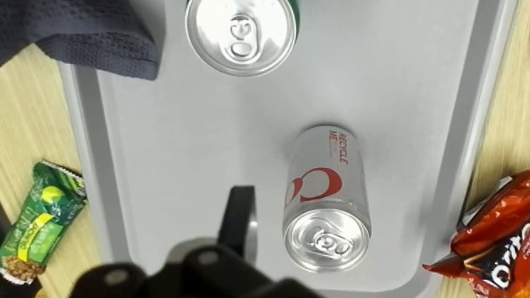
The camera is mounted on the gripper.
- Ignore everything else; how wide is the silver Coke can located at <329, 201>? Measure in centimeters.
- ~5.2 cm.
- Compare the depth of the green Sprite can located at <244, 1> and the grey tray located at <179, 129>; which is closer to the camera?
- The green Sprite can.
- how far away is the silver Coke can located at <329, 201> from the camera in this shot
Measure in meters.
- ~0.316 m.
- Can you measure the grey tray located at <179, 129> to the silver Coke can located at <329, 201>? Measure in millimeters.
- ~151 mm.
